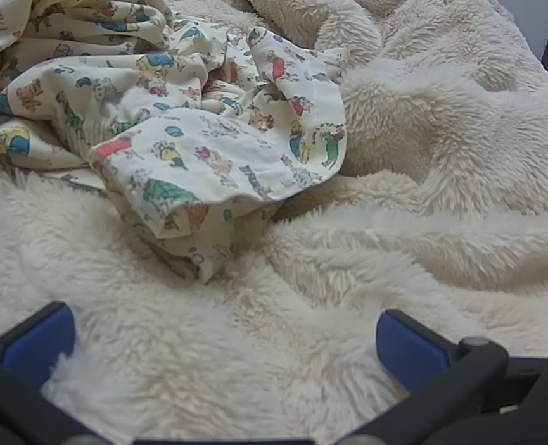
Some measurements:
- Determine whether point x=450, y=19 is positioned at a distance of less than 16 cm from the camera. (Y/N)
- N.
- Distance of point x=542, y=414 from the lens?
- 6.3 cm.
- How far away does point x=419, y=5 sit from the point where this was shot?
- 33.8 cm.
